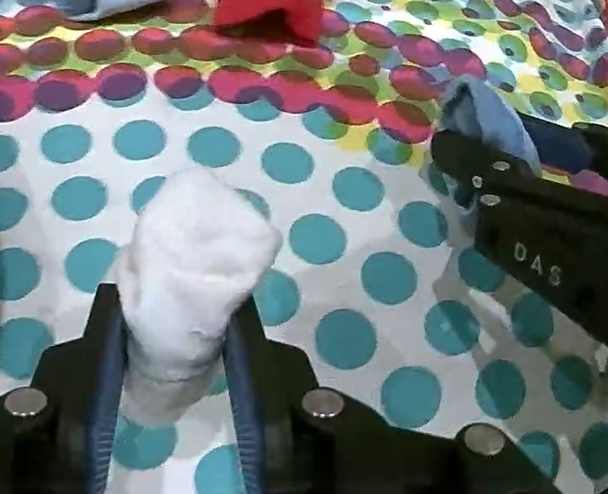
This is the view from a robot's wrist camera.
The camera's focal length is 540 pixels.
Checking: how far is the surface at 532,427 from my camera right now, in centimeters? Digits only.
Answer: 19.7
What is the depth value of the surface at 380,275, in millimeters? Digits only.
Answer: 222
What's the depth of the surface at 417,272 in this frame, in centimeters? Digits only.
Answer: 22.6
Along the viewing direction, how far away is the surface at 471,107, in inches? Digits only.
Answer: 8.3
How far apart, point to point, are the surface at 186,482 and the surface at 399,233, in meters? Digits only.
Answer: 0.134
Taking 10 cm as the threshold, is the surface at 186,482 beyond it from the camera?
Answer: Yes
